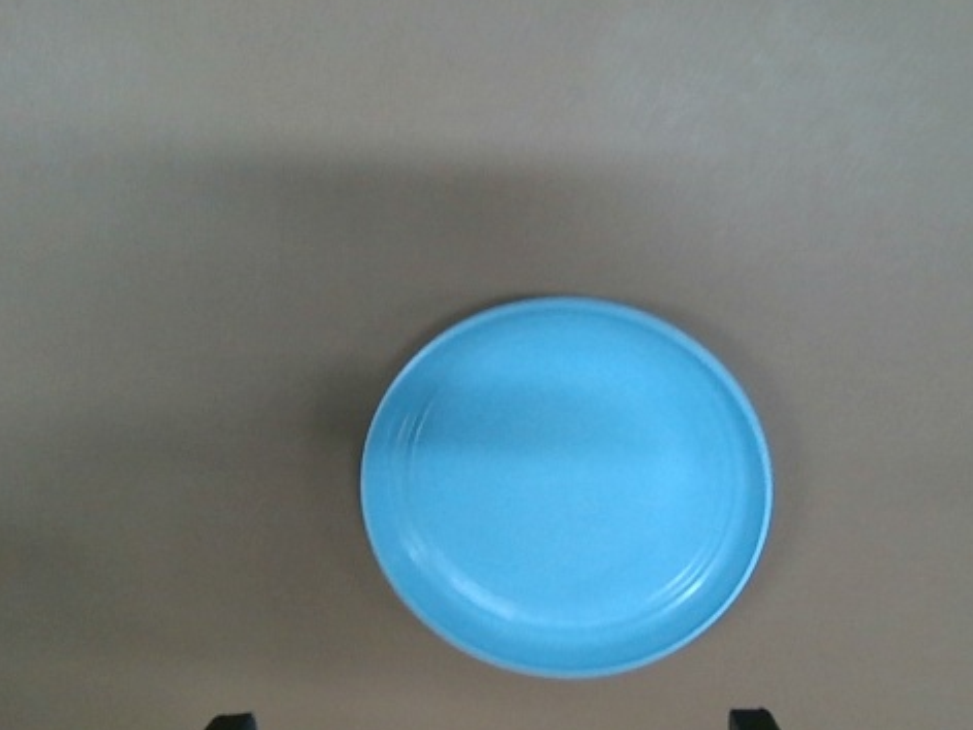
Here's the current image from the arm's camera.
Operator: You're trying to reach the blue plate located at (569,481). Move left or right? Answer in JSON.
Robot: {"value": "right"}
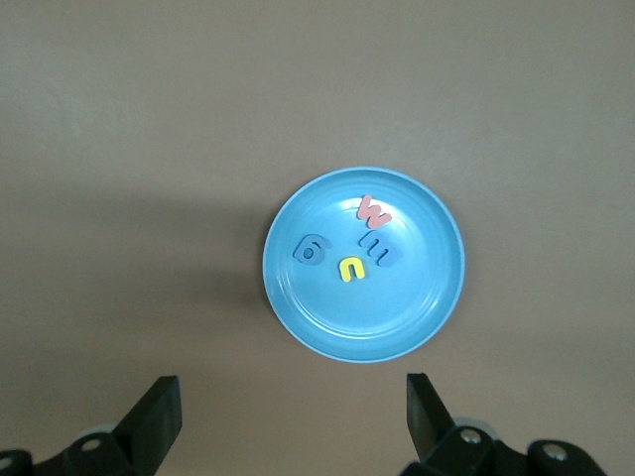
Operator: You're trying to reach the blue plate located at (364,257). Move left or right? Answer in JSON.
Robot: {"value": "right"}
